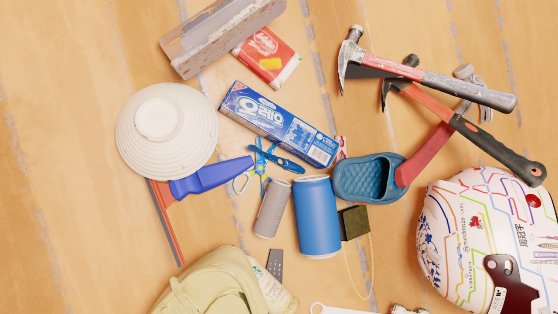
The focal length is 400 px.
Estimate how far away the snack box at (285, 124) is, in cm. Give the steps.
Edge pixels: (225, 94), (333, 159)
True size ≈ 23.0 cm
Size in pixels = sqrt((333 - 225)^2 + (159 - 94)^2) = 126 px
Distance = focal length * true size / size in pixels = 400 * 23.0 / 126 = 73.0 cm
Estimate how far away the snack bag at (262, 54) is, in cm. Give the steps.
Edge pixels: (246, 39), (289, 76)
True size ≈ 10.5 cm
Size in pixels = sqrt((289 - 246)^2 + (76 - 39)^2) = 57 px
Distance = focal length * true size / size in pixels = 400 * 10.5 / 57 = 73.7 cm
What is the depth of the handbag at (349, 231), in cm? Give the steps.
Edge pixels: (351, 206), (363, 300)
True size ≈ 18.4 cm
Size in pixels = sqrt((363 - 351)^2 + (300 - 206)^2) = 95 px
Distance = focal length * true size / size in pixels = 400 * 18.4 / 95 = 77.5 cm
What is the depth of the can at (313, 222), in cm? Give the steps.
Edge pixels: (310, 175), (322, 258)
True size ≈ 15.7 cm
Size in pixels = sqrt((322 - 310)^2 + (258 - 175)^2) = 84 px
Distance = focal length * true size / size in pixels = 400 * 15.7 / 84 = 74.8 cm
